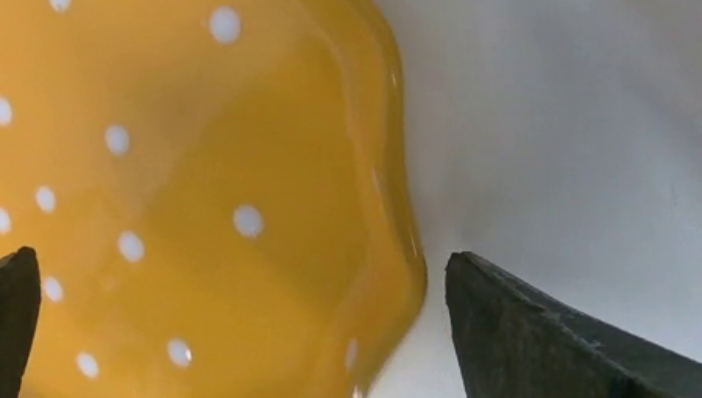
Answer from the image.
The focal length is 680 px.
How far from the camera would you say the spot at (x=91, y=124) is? That's 7.1 in.
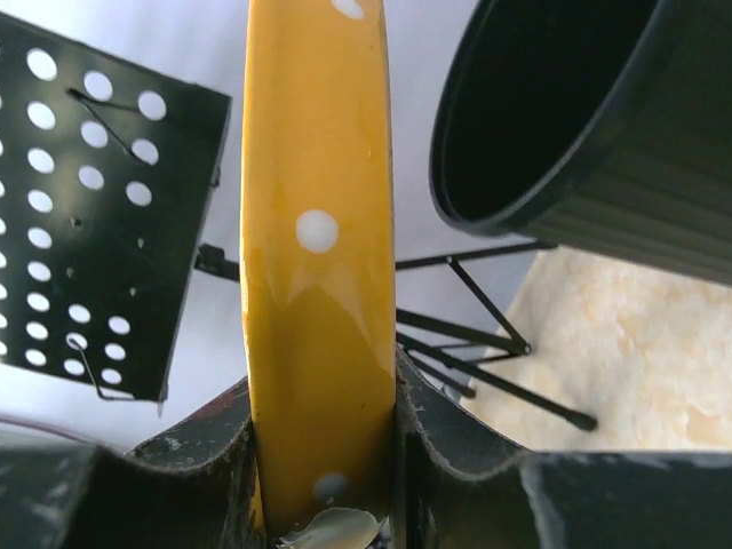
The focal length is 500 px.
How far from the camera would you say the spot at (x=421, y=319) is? That's 23.7 in.
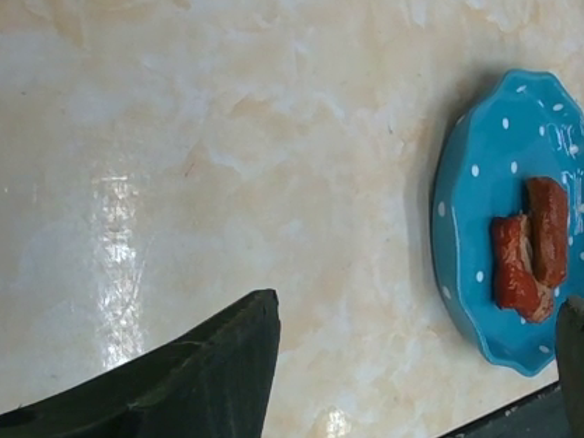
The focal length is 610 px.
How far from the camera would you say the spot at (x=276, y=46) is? That's 10.6 in.
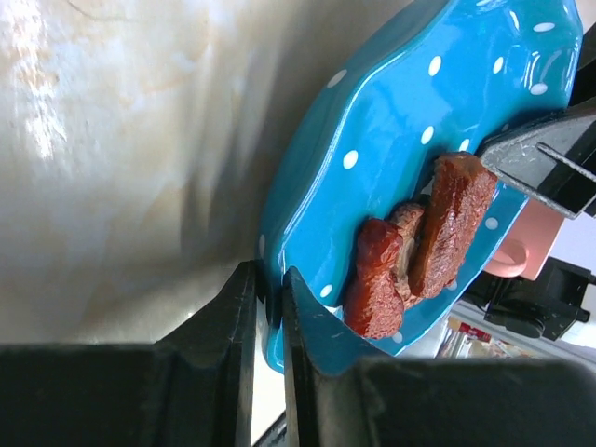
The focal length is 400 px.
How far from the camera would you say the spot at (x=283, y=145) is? That's 6.1 in.
